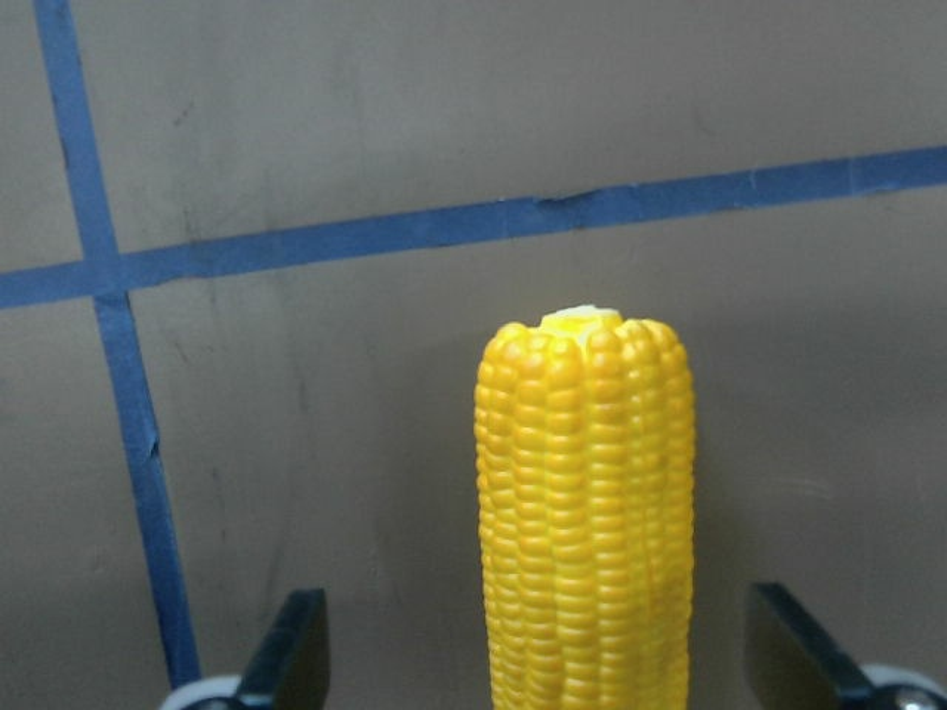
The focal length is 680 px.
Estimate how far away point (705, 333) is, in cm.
18.5
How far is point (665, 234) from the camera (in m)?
0.182
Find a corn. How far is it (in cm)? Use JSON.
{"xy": [583, 413], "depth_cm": 14.5}
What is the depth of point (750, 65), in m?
0.176
